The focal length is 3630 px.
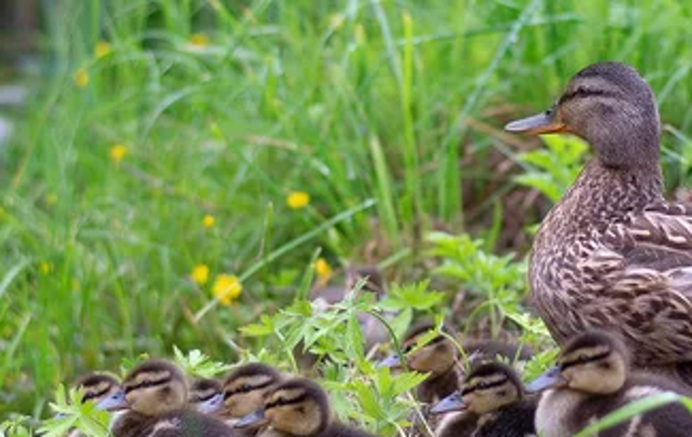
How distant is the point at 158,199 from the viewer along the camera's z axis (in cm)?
1190

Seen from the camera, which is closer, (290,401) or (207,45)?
(290,401)

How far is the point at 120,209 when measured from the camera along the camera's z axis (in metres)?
12.1

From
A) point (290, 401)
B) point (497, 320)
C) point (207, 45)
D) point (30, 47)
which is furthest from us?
point (30, 47)

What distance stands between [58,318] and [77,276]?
1.23 feet

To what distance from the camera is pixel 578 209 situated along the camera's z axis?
28.1 ft

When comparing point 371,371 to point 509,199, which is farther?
point 509,199

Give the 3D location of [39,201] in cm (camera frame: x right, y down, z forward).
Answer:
(-115, -6, 1356)

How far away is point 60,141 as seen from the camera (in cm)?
1225

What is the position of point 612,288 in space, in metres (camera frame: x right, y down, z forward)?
(0.59, 0.15, 7.99)

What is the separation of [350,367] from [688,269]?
1.18 meters

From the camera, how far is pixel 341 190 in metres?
11.3

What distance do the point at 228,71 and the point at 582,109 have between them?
366 centimetres

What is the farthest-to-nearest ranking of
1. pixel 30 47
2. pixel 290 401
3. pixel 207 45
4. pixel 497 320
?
pixel 30 47, pixel 207 45, pixel 497 320, pixel 290 401

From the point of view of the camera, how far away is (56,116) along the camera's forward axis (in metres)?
13.0

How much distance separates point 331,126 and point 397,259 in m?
0.80

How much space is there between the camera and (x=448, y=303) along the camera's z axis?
35.7ft

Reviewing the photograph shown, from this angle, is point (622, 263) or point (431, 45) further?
point (431, 45)

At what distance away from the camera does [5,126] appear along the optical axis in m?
16.6

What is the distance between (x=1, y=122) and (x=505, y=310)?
7841 millimetres

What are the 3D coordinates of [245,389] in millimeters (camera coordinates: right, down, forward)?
(-219, 372, 7923)

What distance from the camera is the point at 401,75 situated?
11.4 metres

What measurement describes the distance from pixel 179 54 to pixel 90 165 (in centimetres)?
57
